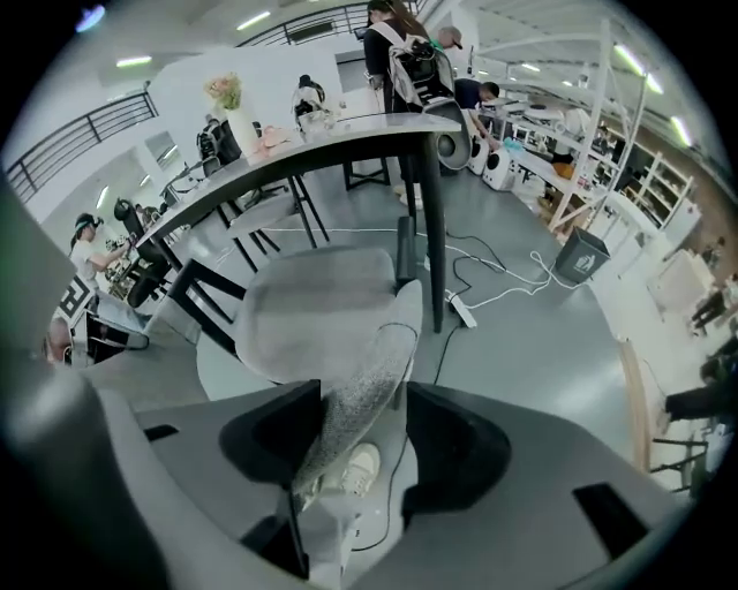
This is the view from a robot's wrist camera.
Is the power strip seen at 466,312 less than 320 millimeters from the camera?
no

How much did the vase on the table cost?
Can't tell from the photo.

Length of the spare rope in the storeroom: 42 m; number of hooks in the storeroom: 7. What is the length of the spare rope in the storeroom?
The spare rope in the storeroom is 42 m long.

Tell me: pixel 456,158 or the seat seen at 317,305, which is nearer the camera?
seat seen at 317,305

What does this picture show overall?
A fisheye view from a gripper shows a grey-seated chair by a dark-legged table with a vase of flowers, in a busy indoor workspace with people and shelves in the background.

